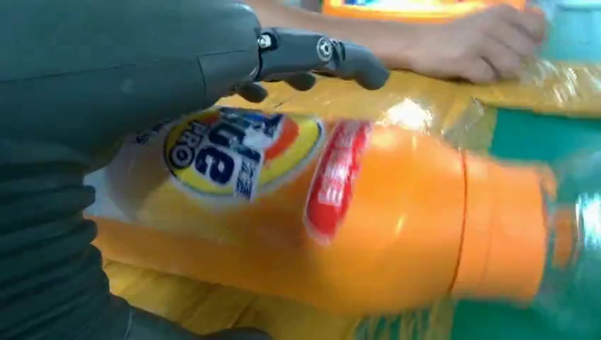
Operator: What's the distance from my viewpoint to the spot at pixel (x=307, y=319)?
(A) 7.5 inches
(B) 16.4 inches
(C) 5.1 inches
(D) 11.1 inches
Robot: (C)
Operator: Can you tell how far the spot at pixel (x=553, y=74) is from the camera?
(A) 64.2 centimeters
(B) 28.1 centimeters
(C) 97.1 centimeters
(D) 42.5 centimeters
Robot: (B)
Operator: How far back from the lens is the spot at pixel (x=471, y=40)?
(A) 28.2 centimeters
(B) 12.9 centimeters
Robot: (A)
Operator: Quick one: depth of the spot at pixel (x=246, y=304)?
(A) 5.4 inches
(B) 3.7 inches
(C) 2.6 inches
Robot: (A)
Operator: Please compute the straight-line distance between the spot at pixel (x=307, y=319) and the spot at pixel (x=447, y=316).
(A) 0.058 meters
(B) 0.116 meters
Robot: (A)
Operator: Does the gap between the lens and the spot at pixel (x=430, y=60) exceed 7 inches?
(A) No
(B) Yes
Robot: (B)
